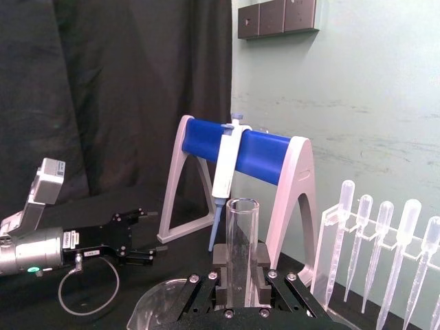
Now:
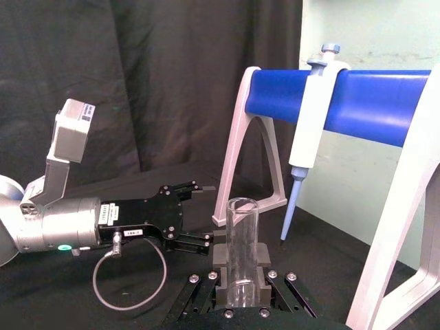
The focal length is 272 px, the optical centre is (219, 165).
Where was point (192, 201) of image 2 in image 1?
[139, 225]
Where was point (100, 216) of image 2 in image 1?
[63, 241]
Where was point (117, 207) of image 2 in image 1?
[77, 234]
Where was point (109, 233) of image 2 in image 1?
[71, 255]
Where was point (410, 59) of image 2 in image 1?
[309, 106]
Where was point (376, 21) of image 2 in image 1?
[286, 74]
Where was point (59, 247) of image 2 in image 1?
[28, 270]
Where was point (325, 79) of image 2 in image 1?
[233, 137]
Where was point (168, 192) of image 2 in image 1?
[119, 219]
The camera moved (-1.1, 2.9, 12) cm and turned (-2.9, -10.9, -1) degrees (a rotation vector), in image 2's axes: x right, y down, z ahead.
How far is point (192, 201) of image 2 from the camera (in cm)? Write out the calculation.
In image 1: (139, 225)
Lens distortion: small
Without the rotation = (139, 225) rotated by (2.9, 10.9, 1) degrees = (192, 208)
Disparity in y = 208 − 201 = 7 px, too small to triangulate
Depth by eye ≈ 59.6 cm
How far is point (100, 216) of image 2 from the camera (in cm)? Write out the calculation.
In image 1: (63, 241)
Lens distortion: small
Without the rotation = (63, 241) rotated by (2.9, 10.9, 1) degrees = (126, 219)
Disparity in x = 126 − 100 = 26 px
Pixels from centre = 126 − 219 = -93 px
Depth = (focal length × move right − pixels from centre × move ahead) / disparity = (272 × (-1.1) − (-93) × 12) / 26 = (-299.2 − (-1116)) / 26 = 816.8 / 26 = 31.4 cm
